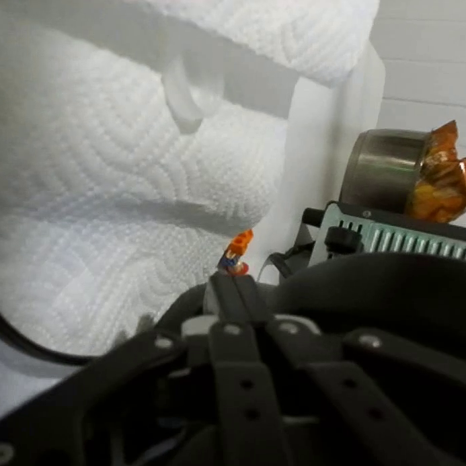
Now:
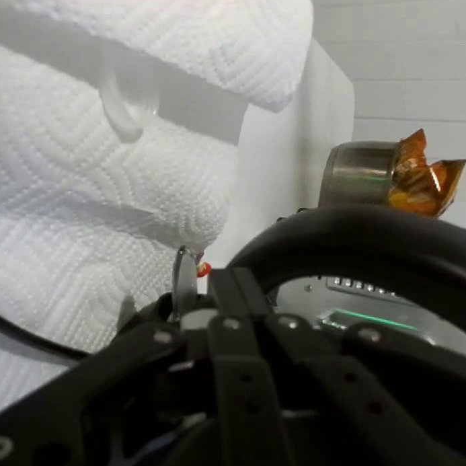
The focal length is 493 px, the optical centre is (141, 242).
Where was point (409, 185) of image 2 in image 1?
[437, 178]
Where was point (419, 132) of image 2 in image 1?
[452, 123]
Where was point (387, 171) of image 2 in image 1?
[416, 162]
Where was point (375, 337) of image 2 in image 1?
on the gripper
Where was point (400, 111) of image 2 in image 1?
[422, 91]
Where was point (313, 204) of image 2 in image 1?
[336, 193]
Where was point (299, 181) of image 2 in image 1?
[327, 168]
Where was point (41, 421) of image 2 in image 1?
on the gripper
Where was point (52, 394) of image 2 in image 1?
on the gripper
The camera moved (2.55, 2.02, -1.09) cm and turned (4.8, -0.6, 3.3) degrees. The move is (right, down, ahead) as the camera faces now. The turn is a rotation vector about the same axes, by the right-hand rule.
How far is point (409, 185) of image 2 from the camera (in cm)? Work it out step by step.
Same point in image 1: (437, 178)
Lens distortion: small
Corrected for the turn = (437, 178) rotated by (-4.8, 0.6, -3.3) degrees = (438, 202)
Parallax in x = 438 - 409 = 29 px
Pixels from centre = 438 - 141 = 297 px
Depth = (focal length * move right - pixels from centre * move ahead) / parallax = (493 * 2.55 - 297 * (-1.09)) / 29 = (1257.15 - (-323.73)) / 29 = 1580.88 / 29 = 54.5 cm
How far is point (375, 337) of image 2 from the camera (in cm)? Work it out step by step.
Same point in image 1: it moves with the camera, so can't triangulate
Depth ~ 11.7 cm
